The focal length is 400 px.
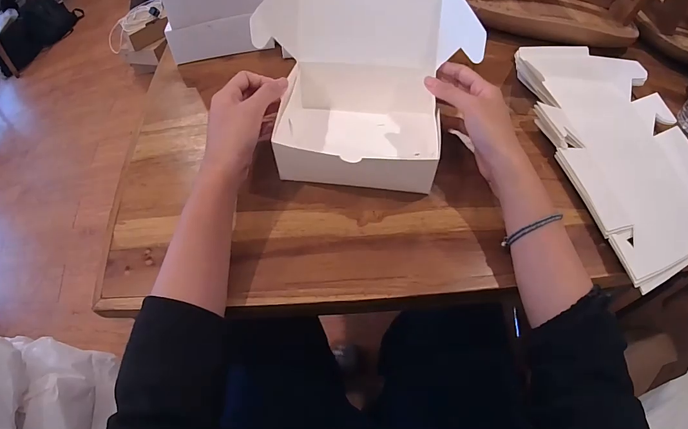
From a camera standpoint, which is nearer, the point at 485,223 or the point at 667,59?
the point at 485,223

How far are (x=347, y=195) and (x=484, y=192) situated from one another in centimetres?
15.3

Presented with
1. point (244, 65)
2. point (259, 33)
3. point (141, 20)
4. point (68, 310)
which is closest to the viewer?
point (259, 33)

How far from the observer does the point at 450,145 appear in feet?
1.529

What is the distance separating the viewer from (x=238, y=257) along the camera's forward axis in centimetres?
38.8

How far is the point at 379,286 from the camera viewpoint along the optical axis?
0.371 meters

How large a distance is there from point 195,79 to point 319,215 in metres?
0.307

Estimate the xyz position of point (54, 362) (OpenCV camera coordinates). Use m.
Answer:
(-0.368, 0.177, 0.375)

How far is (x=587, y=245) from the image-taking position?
0.388 m

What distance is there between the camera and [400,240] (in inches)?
15.51

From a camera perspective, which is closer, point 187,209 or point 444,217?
point 187,209

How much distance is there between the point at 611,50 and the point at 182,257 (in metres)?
0.773

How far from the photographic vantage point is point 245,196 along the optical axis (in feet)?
1.414

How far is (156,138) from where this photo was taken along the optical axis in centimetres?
47.5

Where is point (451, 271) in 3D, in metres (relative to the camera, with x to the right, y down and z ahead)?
(0.104, 0.054, 0.373)

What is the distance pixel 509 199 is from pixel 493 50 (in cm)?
33.5

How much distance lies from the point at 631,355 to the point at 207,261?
736mm

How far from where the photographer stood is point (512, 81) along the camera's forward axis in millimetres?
531

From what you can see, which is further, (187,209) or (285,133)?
(285,133)

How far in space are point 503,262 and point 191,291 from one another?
0.297 meters

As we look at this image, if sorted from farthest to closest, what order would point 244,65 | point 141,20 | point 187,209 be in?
point 141,20 > point 244,65 > point 187,209

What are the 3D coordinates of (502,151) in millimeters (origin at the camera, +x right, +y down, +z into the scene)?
(152, -63, 358)

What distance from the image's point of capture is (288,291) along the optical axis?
36.9 cm
